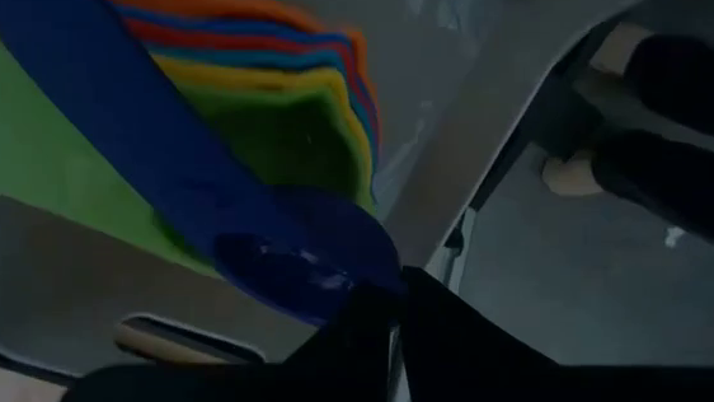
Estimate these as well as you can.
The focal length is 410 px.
The distance from the camera to the dark blue cup at pixel [300, 267] comes out to 106 mm.
Looking at the spot at pixel [210, 61] and the light grey basket at pixel [65, 298], what sits nearer the lens is the spot at pixel [210, 61].
The segment joining the light grey basket at pixel [65, 298] and the dark blue cup at pixel [300, 267] has a length of 103 mm.
The spot at pixel [620, 271] lies at roughly 1263 mm from the camera.
Seen from the camera, the spot at pixel [498, 41] lies at a depth of 162 mm.
Comparing how far the spot at pixel [560, 349] and the spot at pixel [454, 136] are from the camera, the nearer is the spot at pixel [454, 136].
